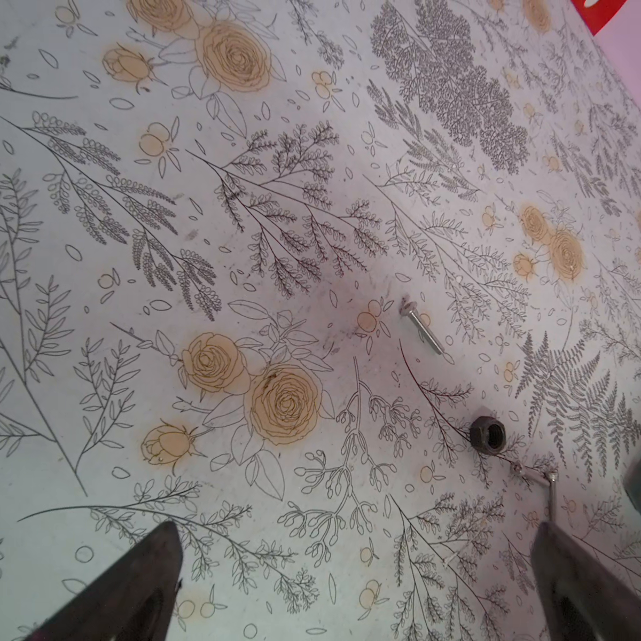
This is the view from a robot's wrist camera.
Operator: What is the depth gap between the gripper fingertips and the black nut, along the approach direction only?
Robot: 0.121 m ahead.
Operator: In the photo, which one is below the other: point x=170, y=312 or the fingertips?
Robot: In the photo, the fingertips are below point x=170, y=312.
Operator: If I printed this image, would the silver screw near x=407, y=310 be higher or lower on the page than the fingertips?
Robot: The silver screw near x=407, y=310 is higher in the image.
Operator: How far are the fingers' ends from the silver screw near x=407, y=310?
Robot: Looks like 0.144 m.
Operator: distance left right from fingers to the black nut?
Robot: 0.085 m to the right.
